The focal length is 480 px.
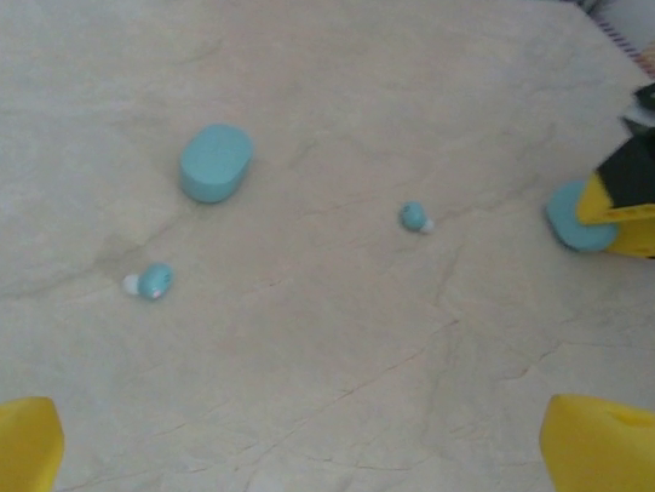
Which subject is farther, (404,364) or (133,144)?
(133,144)

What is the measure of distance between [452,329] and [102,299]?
221 millimetres

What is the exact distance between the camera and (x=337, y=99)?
42.7 centimetres

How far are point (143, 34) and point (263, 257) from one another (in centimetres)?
24.2

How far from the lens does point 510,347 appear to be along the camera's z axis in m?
0.330

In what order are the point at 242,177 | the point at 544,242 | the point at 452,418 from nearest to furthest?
the point at 452,418 → the point at 242,177 → the point at 544,242

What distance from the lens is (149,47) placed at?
15.44 inches

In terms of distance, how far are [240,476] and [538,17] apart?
27.05 inches

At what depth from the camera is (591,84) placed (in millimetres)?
591

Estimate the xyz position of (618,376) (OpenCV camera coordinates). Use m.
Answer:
(0.204, 0.091, 0.345)

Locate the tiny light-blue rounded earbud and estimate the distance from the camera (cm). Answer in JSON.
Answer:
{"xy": [155, 281], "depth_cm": 26.5}

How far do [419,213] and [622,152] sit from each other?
15.3 cm

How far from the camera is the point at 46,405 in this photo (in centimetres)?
9.0

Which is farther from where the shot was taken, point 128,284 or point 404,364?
point 404,364

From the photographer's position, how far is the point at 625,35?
0.742 metres

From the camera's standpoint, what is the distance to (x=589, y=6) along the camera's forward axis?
2.484ft

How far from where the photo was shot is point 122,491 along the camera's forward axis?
0.704ft

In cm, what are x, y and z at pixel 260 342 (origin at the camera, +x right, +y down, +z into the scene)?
(-3.9, 5.6, 27.7)
